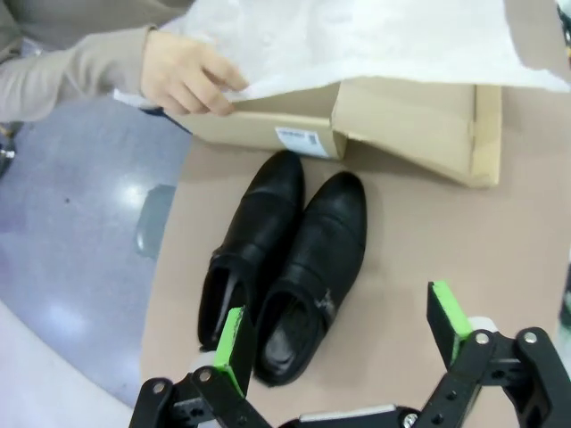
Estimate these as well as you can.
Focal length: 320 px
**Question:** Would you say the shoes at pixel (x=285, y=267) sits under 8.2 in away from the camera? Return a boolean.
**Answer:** False

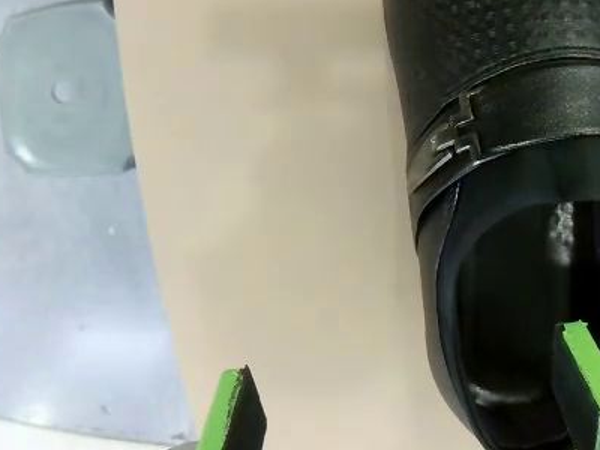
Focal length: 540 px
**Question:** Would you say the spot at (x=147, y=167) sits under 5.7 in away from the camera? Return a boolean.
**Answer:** False

